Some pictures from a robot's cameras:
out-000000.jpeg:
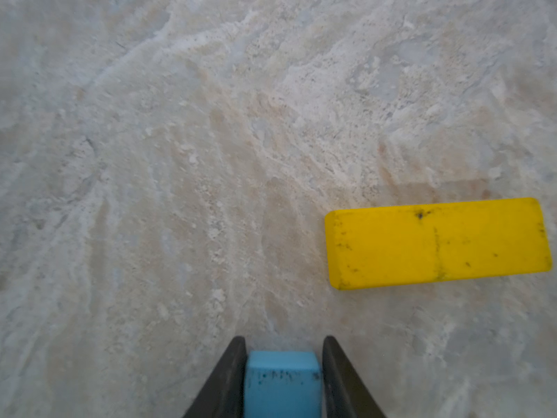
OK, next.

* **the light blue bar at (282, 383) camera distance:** 0.079 metres.
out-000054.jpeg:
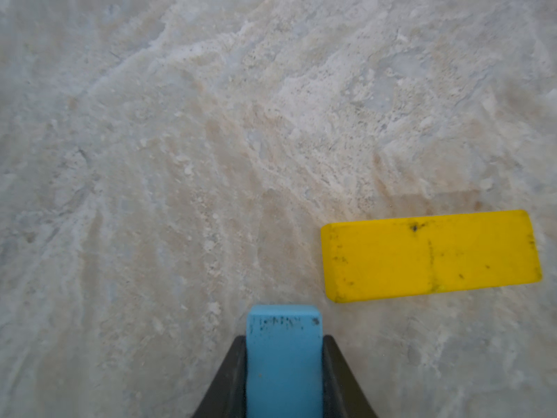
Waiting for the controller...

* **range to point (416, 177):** 0.115 metres.
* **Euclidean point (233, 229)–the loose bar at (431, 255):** 0.085 metres.
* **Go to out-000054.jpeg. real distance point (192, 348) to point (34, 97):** 0.129 metres.
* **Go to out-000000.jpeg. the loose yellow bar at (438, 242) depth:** 0.093 metres.
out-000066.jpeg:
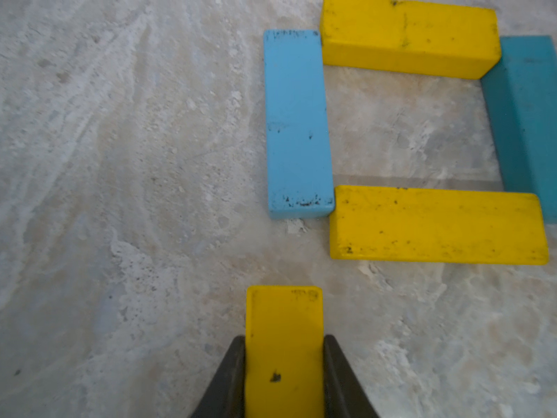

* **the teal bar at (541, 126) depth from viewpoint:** 0.108 metres.
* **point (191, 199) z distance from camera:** 0.114 metres.
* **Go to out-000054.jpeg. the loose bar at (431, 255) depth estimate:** 0.094 metres.
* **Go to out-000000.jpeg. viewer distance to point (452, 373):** 0.099 metres.
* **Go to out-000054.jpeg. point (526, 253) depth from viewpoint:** 0.096 metres.
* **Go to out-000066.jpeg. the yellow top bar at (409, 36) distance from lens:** 0.116 metres.
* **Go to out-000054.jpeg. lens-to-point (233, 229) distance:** 0.107 metres.
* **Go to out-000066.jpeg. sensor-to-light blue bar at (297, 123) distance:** 0.107 metres.
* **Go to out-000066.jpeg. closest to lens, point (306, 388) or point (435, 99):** Point (306, 388).
